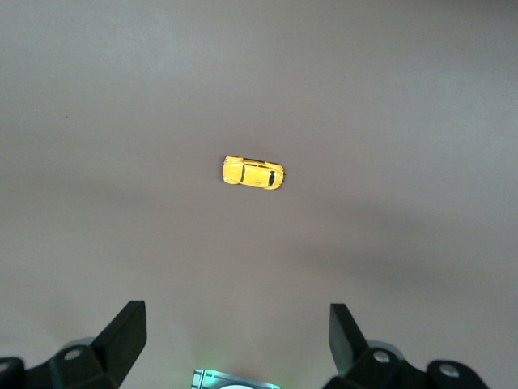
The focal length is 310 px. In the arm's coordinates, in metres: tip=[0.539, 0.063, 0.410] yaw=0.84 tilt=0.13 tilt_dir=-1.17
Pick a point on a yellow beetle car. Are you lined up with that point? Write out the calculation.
Yellow beetle car: pixel (256, 173)
Spot straight below the gripper: (264, 179)
Error right in the picture ~ -0.014 m
Error up in the picture ~ 0.009 m
Picture right, in the arm's axes = (cos(yaw), sin(yaw)) = (cos(0.84), sin(0.84)) = (0.667, 0.745)
Picture up, in the arm's axes = (-sin(yaw), cos(yaw)) = (-0.745, 0.667)
Move = error right * picture right + error up * picture up = -0.014 * (0.667, 0.745) + 0.009 * (-0.745, 0.667) = (-0.016, -0.004) m
New position = tip + move = (0.539, 0.063) + (-0.016, -0.004) = (0.523, 0.059) m
Distance to move = sqrt((-0.016)**2 + (-0.004)**2) = 0.016 m
Lined up (within 0.02 m)? 0.016 < 0.02, so yes
